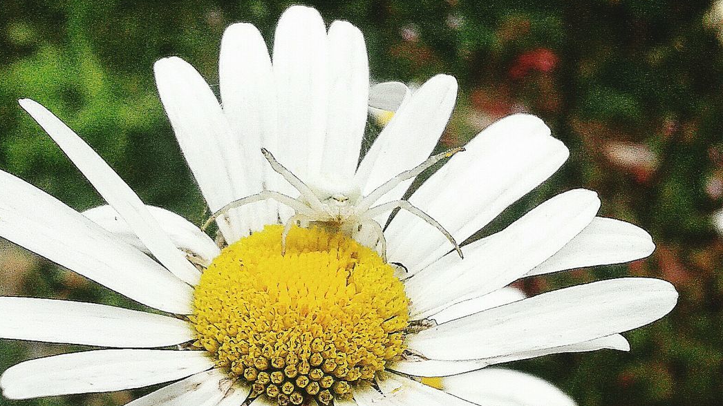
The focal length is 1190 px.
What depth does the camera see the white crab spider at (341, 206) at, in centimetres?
9.1 centimetres
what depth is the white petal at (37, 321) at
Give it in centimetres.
8.4 centimetres
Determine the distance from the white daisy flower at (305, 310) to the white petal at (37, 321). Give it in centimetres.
2.0 centimetres
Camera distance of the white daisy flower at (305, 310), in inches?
3.6 inches
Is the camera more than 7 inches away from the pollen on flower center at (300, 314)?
no
